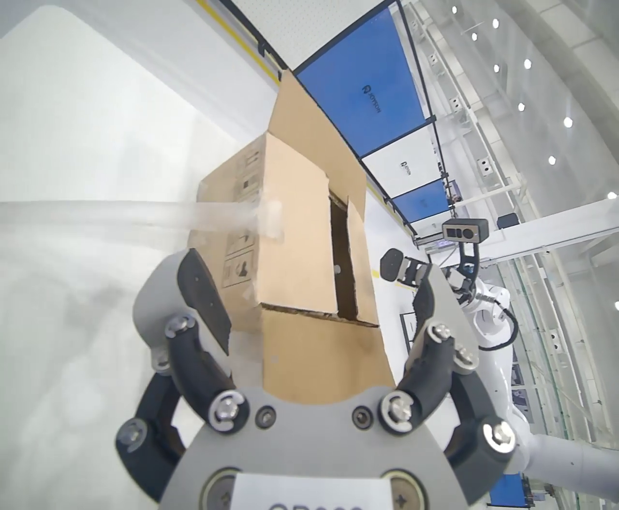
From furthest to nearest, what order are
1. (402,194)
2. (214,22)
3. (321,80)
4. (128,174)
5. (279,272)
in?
(402,194), (321,80), (214,22), (128,174), (279,272)

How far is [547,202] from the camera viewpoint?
15.838 ft

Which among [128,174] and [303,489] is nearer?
[303,489]

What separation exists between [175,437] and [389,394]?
0.07 meters

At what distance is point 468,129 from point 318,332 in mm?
6901

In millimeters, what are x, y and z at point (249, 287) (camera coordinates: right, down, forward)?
(-62, 31, 222)

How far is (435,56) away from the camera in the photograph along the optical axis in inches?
196.61

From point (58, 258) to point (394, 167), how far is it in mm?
3687

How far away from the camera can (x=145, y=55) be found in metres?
1.02

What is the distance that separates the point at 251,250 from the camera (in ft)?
0.78

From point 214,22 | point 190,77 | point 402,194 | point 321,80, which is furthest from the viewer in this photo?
point 402,194

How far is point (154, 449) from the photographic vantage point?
0.06 meters

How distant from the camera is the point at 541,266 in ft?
17.43

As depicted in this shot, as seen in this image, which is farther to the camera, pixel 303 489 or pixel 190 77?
pixel 190 77

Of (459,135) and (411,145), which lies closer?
(411,145)

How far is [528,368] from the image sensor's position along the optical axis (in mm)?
5088

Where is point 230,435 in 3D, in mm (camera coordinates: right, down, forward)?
(-21, 45, 56)

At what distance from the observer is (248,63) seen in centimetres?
169.8

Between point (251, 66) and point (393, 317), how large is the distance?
295.1 cm

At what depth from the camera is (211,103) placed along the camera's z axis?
129.1 cm

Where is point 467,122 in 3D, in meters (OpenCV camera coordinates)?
(3.606, -3.127, 5.216)

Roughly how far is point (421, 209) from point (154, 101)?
15.486ft

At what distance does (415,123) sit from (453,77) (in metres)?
4.15
